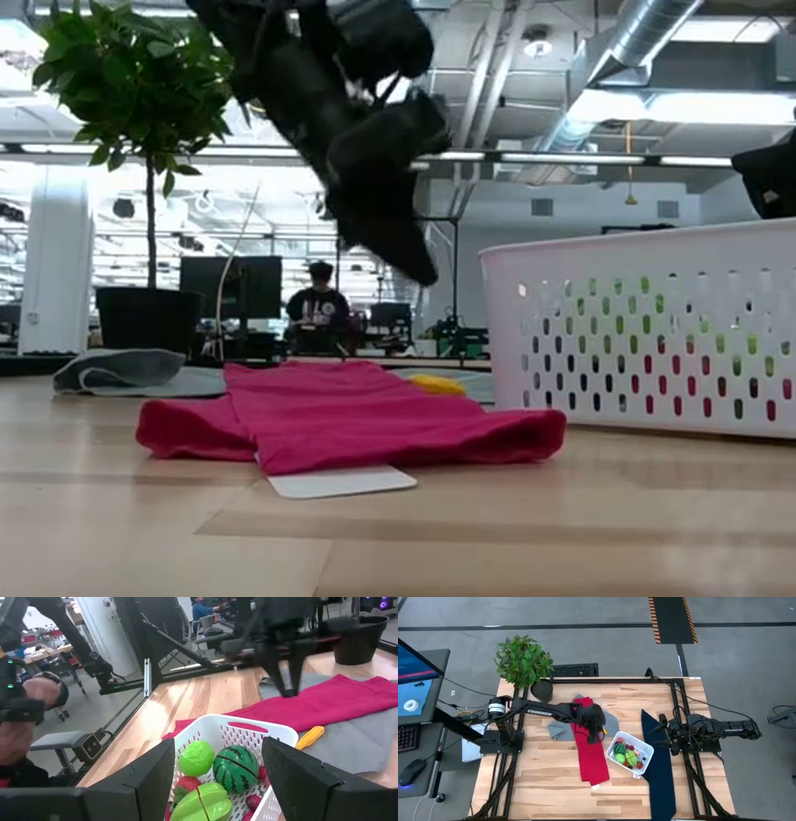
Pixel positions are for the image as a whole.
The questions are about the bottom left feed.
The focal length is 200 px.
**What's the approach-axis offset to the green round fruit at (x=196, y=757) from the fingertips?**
approx. 0.13 m

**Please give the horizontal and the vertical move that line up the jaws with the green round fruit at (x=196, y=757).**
left 0.02 m, down 0.09 m

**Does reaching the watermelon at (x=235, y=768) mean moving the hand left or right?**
right

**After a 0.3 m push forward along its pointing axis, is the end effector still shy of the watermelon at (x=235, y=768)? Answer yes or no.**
no

